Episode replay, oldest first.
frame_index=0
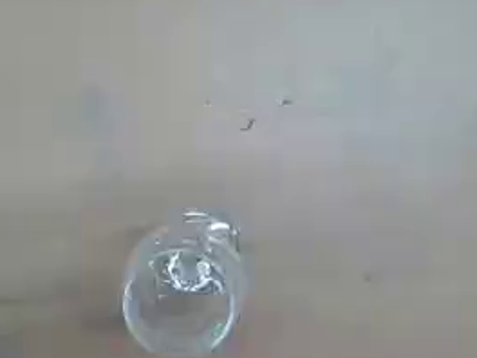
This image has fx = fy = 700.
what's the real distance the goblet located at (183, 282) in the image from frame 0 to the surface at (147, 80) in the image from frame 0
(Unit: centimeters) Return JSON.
{"estimate_cm": 16.5}
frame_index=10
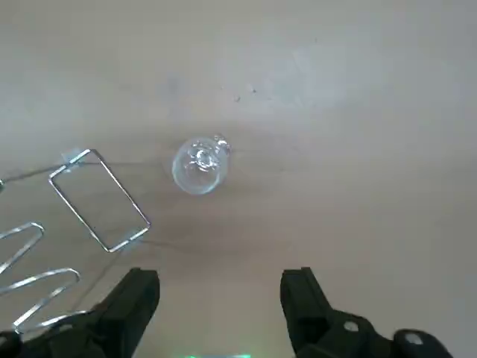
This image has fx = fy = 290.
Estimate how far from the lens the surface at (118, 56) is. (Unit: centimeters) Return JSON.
{"estimate_cm": 52.2}
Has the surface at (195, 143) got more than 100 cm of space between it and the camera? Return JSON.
{"estimate": false}
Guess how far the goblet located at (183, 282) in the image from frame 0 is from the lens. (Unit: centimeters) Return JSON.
{"estimate_cm": 57.3}
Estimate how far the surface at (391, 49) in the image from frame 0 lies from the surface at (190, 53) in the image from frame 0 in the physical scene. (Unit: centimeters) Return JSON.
{"estimate_cm": 15.6}
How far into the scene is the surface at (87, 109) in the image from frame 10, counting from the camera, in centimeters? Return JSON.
{"estimate_cm": 54.7}
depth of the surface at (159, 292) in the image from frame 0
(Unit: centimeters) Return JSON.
{"estimate_cm": 57.6}
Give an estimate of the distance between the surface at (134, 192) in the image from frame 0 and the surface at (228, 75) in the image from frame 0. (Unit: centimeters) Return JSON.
{"estimate_cm": 12.0}
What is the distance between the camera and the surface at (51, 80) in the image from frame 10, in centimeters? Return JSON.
{"estimate_cm": 53.3}
